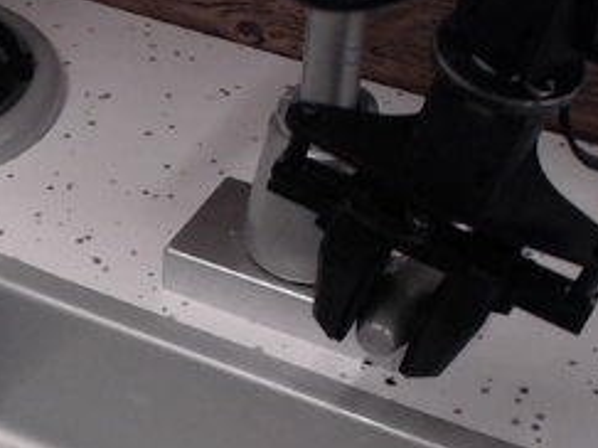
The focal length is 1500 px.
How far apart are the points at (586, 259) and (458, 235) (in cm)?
4.0
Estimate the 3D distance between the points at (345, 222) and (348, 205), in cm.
0.5
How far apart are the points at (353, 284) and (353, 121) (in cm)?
4.8
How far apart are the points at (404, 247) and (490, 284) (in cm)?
3.0
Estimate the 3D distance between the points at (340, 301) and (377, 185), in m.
0.039
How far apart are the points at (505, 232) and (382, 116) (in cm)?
5.3
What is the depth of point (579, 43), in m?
0.373
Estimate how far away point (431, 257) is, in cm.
43.9
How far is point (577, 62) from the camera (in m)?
0.387
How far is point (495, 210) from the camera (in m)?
0.418
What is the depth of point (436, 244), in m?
0.435
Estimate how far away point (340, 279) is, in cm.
44.9
